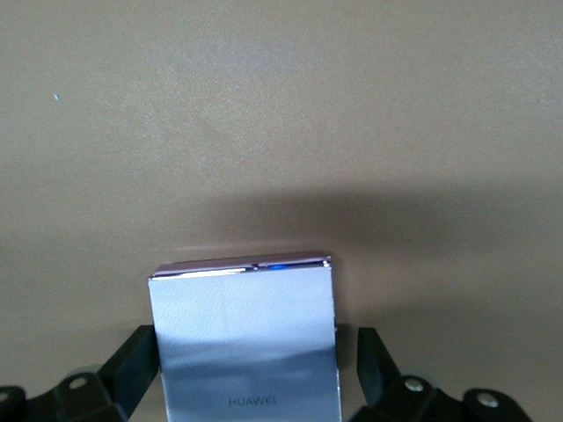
Prompt: i need the depth for point (50,246)
Response: Roughly 0.150 m.

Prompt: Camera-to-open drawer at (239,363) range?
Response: No open drawer in view.

Prompt: What's the range from the camera to point (410,386)?
Response: Roughly 0.103 m.

